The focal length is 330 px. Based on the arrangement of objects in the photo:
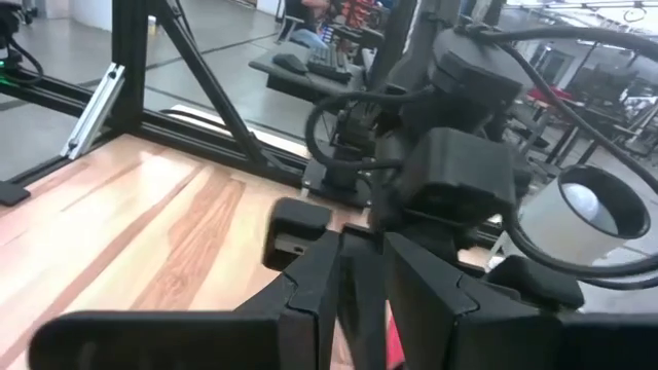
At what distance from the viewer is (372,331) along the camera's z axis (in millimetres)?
163

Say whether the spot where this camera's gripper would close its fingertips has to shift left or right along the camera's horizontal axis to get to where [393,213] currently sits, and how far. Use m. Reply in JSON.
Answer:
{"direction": "right", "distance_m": 0.027}

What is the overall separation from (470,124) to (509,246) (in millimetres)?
363

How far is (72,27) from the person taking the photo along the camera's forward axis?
127.39 inches

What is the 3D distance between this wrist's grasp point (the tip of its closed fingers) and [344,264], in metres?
0.07

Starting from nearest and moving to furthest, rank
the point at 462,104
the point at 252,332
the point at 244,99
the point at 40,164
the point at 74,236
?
the point at 252,332
the point at 462,104
the point at 74,236
the point at 40,164
the point at 244,99

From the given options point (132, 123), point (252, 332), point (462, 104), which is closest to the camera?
point (252, 332)

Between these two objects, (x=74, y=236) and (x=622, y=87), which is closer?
(x=74, y=236)

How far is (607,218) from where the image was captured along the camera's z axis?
411mm

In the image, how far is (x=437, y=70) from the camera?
20.5cm

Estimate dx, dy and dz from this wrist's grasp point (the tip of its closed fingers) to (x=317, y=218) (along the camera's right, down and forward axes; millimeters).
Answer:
(-18, -1, 76)

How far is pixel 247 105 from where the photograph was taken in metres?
2.78

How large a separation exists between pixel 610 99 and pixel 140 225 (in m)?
4.87

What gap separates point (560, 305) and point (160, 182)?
1.521 feet

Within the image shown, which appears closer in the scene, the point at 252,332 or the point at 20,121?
the point at 252,332

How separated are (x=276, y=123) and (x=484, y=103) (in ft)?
8.30

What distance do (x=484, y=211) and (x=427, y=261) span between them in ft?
0.35

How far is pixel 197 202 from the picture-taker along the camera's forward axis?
0.45 meters

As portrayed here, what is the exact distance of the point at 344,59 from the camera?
124.6 cm

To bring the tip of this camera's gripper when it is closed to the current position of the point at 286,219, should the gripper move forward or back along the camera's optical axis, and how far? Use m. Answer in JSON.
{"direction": "forward", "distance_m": 0.071}

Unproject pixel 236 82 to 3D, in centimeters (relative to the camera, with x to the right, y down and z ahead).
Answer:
(-89.8, -100.2, 318.2)

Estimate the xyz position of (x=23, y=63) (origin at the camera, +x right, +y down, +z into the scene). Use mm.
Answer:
(-515, -208, 554)

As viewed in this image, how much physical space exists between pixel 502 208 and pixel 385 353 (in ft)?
0.30

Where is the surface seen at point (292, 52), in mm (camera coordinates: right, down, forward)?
(-126, -443, 1095)

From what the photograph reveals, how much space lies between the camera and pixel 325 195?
545 mm

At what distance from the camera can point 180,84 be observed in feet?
9.31

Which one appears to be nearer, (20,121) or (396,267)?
(396,267)
